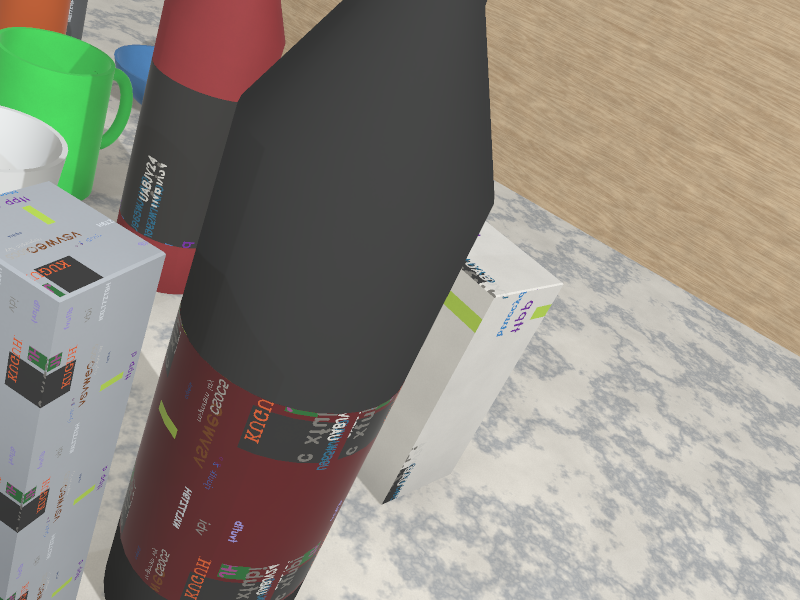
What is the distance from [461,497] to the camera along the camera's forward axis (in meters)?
0.47

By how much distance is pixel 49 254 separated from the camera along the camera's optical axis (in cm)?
19.1

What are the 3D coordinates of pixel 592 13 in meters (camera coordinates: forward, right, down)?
(2.660, 0.694, -1.033)

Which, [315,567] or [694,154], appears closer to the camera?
[315,567]

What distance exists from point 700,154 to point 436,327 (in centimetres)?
248.4

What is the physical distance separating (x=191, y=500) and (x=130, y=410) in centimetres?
17.4

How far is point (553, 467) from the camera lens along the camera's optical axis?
53.1 centimetres

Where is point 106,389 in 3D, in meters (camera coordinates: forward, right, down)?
(0.223, -0.089, 0.027)

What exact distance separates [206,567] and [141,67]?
65.3 cm

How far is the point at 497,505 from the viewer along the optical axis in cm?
47.5

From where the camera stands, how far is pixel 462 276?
1.224 ft

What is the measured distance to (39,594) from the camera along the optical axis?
26.0 centimetres

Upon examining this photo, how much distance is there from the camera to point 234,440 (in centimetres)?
25.0

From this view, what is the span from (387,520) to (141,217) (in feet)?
0.84

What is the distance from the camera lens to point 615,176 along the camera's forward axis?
108.77 inches

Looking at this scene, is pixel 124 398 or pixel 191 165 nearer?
pixel 124 398

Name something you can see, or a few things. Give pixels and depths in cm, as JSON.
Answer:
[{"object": "mug", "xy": [64, 95], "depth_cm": 51.4}]

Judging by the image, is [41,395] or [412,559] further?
[412,559]
